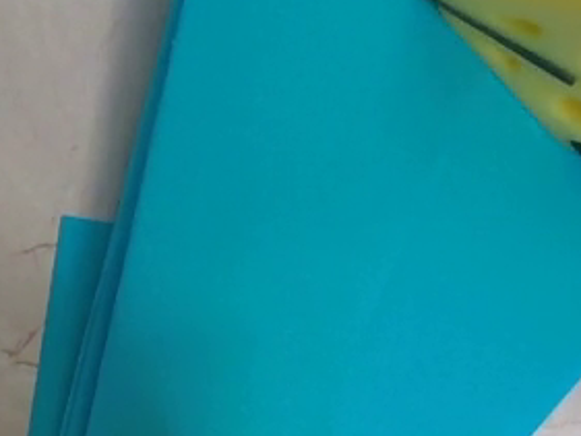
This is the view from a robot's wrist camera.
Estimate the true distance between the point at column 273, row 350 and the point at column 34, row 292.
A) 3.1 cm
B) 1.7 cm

A) 3.1 cm

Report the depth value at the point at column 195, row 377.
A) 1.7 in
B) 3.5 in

B) 3.5 in

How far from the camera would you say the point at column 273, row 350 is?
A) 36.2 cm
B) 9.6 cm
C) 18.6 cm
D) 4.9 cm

B) 9.6 cm

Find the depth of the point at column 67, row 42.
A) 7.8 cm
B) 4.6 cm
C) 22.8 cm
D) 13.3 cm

A) 7.8 cm

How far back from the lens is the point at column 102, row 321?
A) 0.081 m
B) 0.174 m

A) 0.081 m

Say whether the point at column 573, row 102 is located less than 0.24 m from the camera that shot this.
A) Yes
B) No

A) Yes

